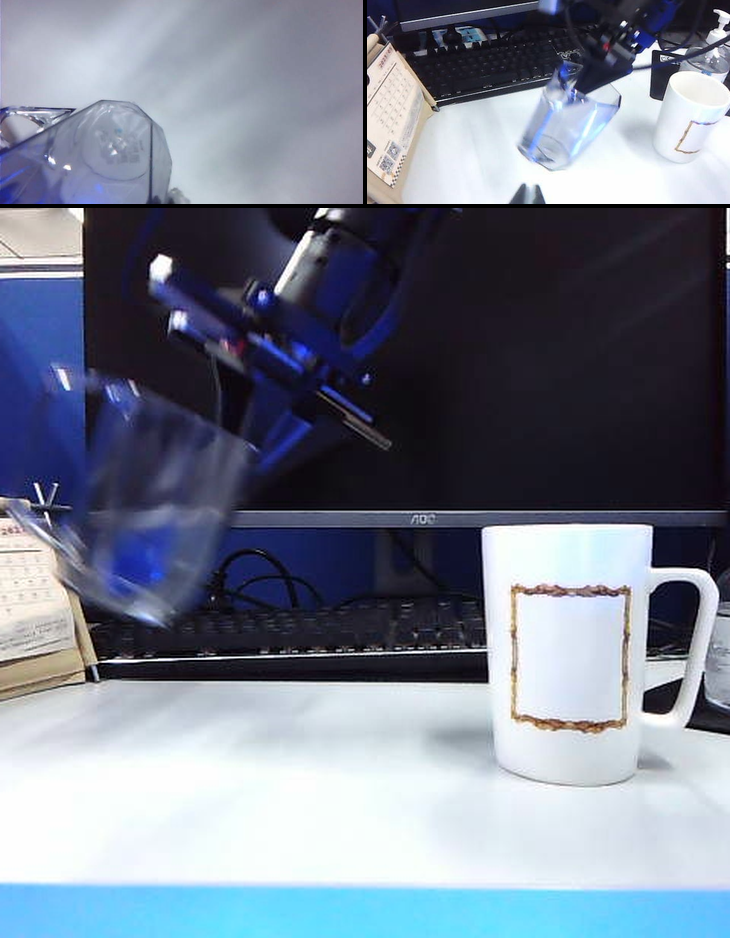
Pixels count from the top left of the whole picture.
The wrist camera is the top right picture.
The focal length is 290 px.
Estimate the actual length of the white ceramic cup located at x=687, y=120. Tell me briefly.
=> Around 14.1 centimetres, longest side.
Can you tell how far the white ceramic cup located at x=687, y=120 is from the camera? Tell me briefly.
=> 39.8 centimetres from the camera.
